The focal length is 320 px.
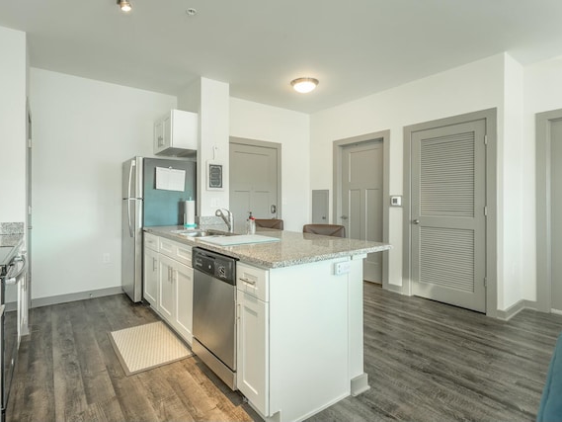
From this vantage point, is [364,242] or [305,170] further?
[305,170]

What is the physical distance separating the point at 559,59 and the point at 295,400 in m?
4.05

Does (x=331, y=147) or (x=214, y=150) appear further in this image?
(x=331, y=147)

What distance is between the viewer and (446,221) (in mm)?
3642

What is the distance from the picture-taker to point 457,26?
272cm

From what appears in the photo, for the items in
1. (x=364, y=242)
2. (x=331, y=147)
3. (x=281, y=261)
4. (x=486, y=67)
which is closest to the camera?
(x=281, y=261)

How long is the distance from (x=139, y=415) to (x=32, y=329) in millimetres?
1815

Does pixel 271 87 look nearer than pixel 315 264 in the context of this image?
No

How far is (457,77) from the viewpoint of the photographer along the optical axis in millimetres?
3529

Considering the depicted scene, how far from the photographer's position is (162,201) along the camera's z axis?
355cm

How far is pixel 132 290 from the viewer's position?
11.6 ft

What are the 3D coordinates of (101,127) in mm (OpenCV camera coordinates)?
(-2175, -1003, 3772)

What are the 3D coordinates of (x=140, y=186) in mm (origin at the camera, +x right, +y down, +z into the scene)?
(-1518, -267, 3385)

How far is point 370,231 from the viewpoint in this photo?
4525 millimetres

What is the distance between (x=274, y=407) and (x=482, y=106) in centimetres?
343

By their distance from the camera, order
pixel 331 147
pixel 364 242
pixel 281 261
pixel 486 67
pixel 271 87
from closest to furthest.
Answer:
1. pixel 281 261
2. pixel 364 242
3. pixel 486 67
4. pixel 271 87
5. pixel 331 147

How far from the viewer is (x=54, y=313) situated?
3183 mm

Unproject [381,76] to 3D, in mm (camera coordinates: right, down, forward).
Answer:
(1181, -1579, 3768)

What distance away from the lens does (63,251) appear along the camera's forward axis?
11.7ft

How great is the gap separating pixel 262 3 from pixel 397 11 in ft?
3.46

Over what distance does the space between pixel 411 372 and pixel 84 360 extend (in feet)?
7.65

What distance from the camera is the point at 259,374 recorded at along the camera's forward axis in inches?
64.8

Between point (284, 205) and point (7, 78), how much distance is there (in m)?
3.58
